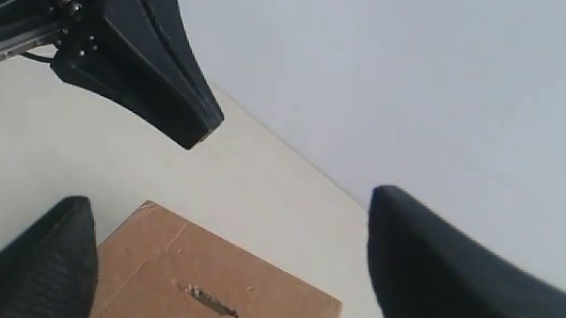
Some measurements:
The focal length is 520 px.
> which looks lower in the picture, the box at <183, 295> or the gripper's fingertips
In the picture, the box at <183, 295> appears lower than the gripper's fingertips.
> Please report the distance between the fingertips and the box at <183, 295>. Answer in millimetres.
326 mm away.
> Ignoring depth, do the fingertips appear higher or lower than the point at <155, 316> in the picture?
In the picture, the fingertips appear higher than the point at <155, 316>.
